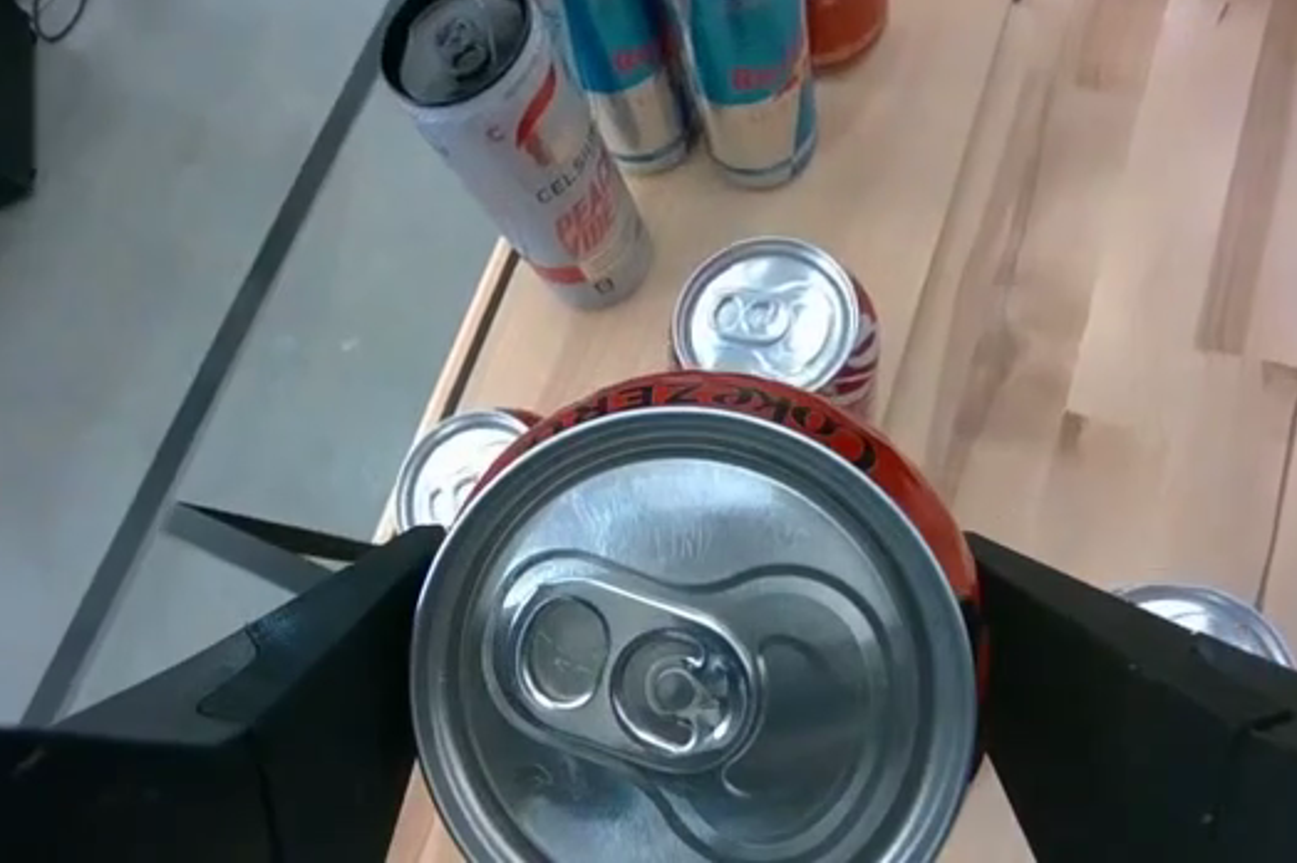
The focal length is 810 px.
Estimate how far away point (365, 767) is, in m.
0.08
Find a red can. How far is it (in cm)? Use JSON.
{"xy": [693, 628], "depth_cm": 7.4}
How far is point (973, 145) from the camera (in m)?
0.41
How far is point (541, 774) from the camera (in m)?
0.08
